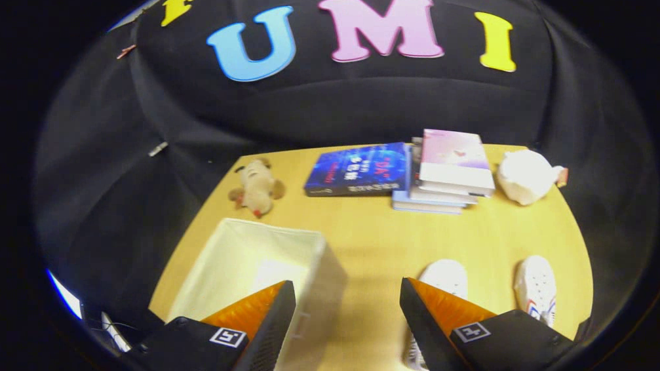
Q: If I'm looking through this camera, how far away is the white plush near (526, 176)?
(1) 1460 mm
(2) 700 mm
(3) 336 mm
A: 3
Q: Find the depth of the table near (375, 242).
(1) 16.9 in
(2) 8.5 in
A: 1
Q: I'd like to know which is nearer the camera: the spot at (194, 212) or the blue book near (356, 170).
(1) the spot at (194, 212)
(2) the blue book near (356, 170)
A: 2
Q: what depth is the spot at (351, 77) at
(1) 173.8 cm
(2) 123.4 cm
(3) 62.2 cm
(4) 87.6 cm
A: 3
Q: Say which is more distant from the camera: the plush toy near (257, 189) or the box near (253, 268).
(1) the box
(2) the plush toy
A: 2
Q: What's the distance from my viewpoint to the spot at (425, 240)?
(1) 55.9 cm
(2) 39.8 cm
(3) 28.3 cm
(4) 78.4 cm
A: 2
